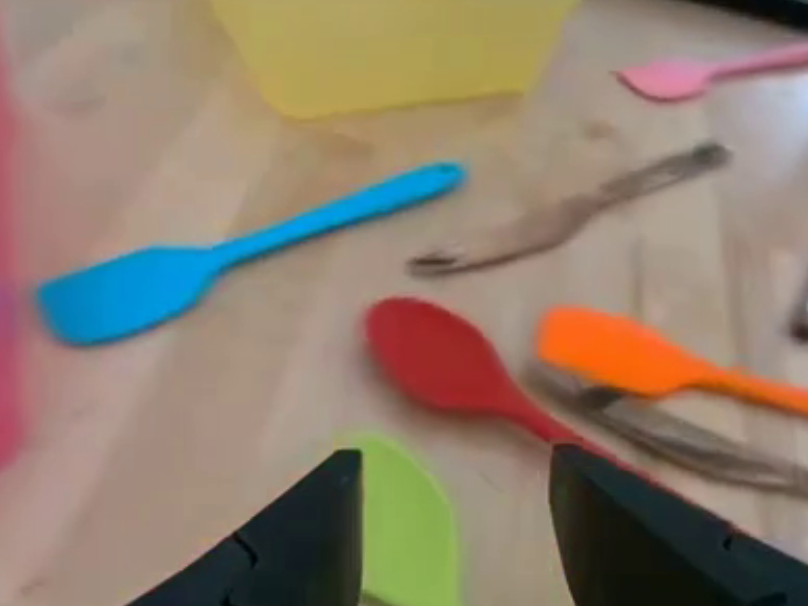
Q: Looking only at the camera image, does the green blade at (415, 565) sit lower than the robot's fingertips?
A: Yes
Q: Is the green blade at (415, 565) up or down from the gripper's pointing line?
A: Down
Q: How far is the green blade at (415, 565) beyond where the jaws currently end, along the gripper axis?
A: Roughly 8.4 centimetres
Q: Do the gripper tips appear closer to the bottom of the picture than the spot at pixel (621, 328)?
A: Yes
